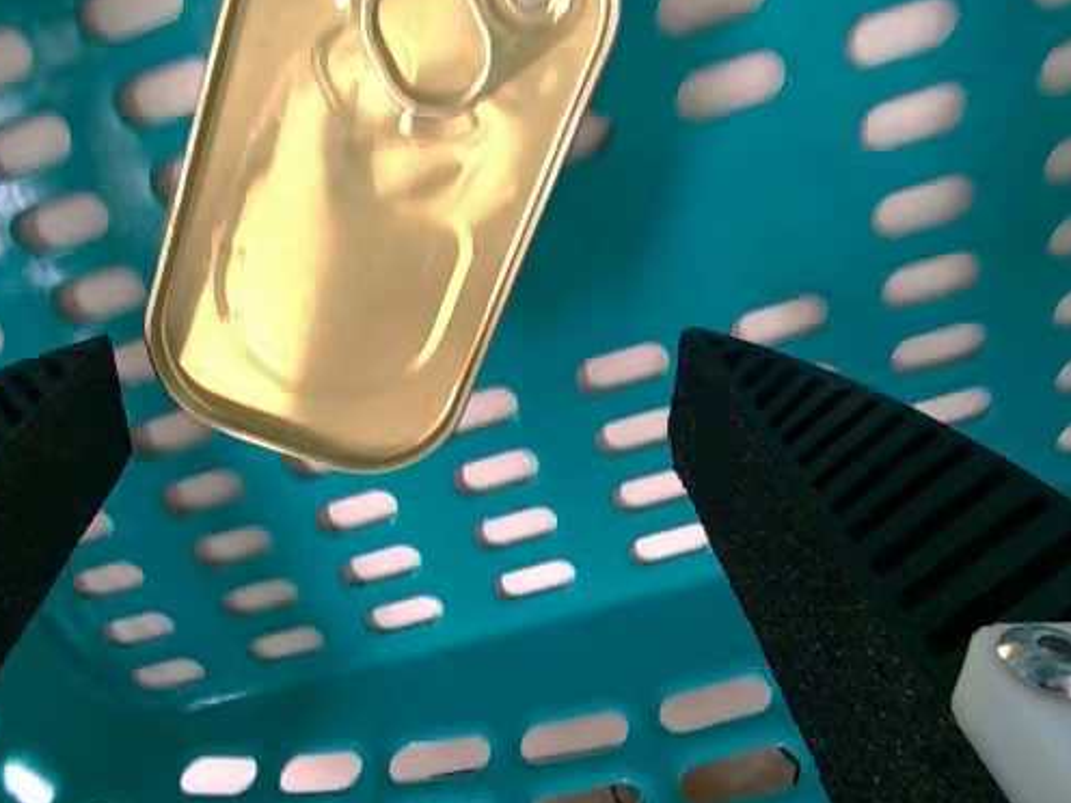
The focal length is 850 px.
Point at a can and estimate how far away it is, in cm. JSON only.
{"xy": [417, 22], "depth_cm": 12.6}
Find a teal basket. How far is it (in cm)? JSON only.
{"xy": [858, 152], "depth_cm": 17.8}
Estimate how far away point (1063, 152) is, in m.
0.177
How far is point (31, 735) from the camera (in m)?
0.220
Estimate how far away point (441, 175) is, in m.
0.133
